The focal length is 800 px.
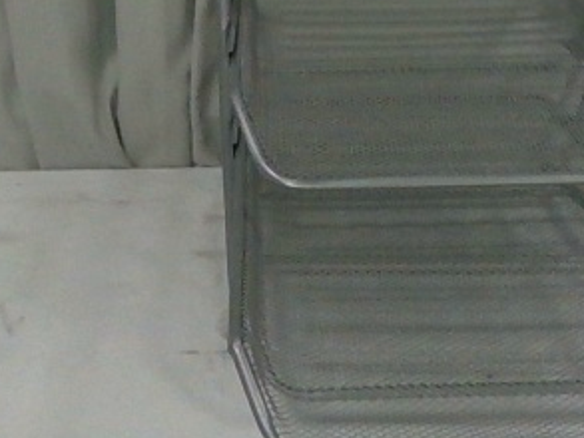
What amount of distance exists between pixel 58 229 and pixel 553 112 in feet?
1.376

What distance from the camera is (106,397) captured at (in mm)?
472

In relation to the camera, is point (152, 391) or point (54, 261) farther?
point (54, 261)

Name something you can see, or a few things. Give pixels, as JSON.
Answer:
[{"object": "large silver three-tier wire-mesh rack", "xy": [459, 174]}]

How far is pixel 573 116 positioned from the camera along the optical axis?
0.672 m

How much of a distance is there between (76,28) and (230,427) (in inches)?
14.11

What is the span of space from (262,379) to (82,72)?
16.53 inches

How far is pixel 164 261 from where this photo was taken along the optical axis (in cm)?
59.9

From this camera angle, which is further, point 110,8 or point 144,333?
point 110,8

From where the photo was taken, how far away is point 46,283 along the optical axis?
57.0 cm

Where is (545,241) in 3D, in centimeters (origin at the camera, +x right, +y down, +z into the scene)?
(19.3, 1.8, 62.9)

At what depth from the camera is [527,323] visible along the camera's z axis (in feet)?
1.778

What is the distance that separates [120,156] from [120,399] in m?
0.298

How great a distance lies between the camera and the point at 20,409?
0.462m

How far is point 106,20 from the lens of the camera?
2.108ft

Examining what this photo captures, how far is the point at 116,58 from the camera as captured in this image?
0.657 meters

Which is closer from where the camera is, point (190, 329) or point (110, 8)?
point (190, 329)

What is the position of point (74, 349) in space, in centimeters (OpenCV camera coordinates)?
(-14.3, 8.6, 51.0)
